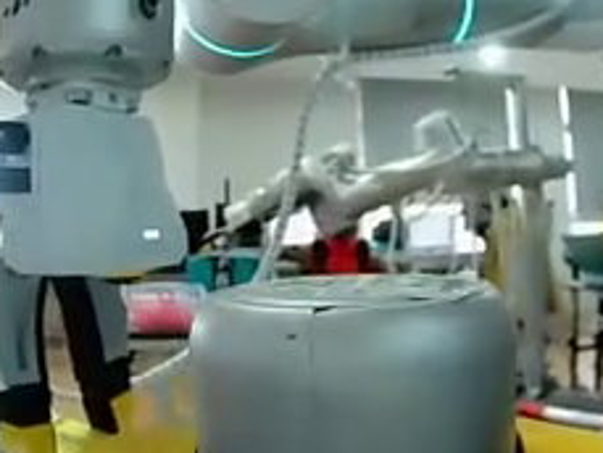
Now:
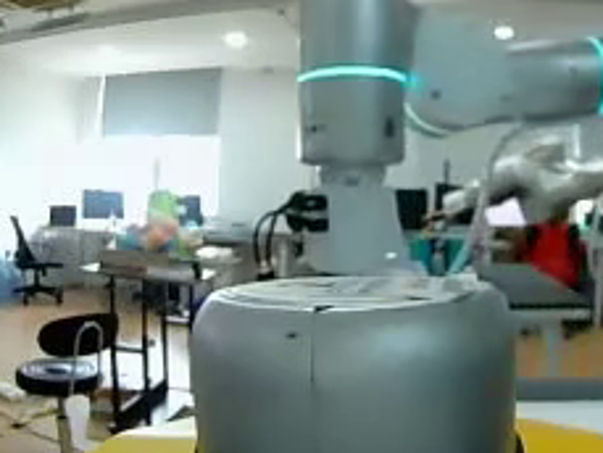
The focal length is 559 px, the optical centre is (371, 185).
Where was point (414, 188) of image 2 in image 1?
[196, 209]
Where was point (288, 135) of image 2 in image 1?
hidden
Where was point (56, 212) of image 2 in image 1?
out of view
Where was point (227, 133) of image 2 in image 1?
hidden
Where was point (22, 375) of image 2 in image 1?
out of view
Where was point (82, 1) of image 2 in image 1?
out of view
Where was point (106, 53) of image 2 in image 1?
out of view
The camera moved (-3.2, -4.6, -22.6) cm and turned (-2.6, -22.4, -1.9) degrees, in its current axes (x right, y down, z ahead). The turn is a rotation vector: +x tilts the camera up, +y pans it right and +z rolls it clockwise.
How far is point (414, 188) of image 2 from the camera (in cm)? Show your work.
In image 1: (196, 209)
Lens distortion: too large to triangulate
Estimated depth ≈ 487.0 cm
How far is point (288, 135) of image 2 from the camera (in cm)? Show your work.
In image 1: hidden, so can't triangulate
Estimated depth ≈ 514.5 cm
